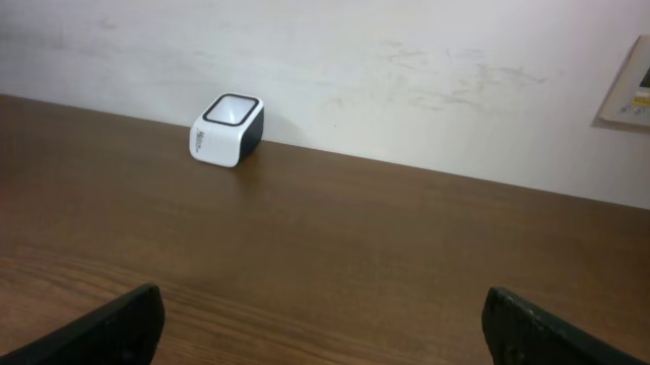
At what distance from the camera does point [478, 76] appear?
From where the picture was taken, point [478, 76] is about 21.0 inches away.
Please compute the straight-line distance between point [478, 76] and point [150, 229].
The straight-line distance between point [478, 76] and point [150, 229] is 20.9 inches.
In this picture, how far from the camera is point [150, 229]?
The camera depth at point [150, 229] is 15.1 inches.
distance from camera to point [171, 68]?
Measured from the camera, point [171, 68] is 24.9 inches away.
